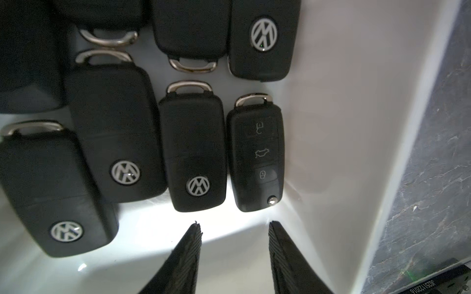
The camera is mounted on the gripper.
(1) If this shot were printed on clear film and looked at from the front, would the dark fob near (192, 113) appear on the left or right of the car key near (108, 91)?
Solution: right
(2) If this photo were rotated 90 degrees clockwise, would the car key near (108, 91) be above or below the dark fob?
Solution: above
